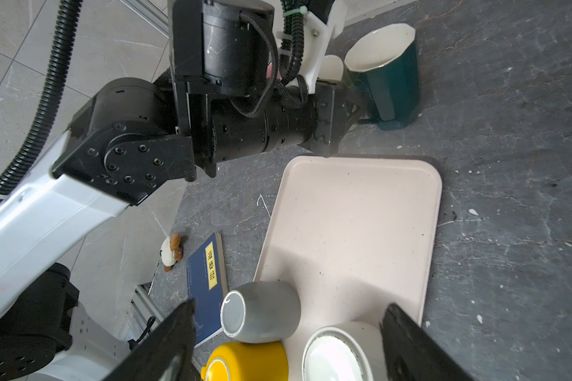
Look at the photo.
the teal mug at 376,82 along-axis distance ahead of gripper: 242 millimetres
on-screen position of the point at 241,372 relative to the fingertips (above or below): Below
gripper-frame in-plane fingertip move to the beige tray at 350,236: Right by 87 millimetres; down by 148 millimetres
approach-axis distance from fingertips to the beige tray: 224 millimetres
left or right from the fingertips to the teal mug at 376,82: Right
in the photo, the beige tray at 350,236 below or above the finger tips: Above
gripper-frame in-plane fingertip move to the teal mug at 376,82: Right by 100 millimetres; up by 53 millimetres
